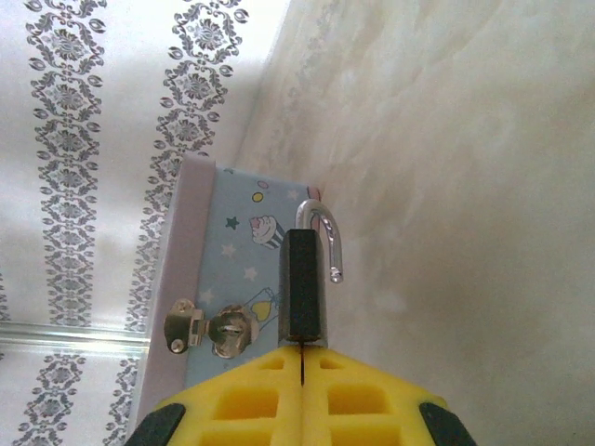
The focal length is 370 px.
Which has the larger distance to the camera, point column 138, row 338 or the metal latch? Reply in plain English. It may not be in the frame, in which case answer 'absent'.
It would be point column 138, row 338.
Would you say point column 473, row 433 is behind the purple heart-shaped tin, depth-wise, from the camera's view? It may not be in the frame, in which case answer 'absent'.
absent
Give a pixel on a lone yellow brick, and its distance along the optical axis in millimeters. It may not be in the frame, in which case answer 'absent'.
absent
Find a padlock and give the pixel. It may not be in the frame, in which case answer 'absent'.
column 303, row 283
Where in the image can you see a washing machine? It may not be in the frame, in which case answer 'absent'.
absent
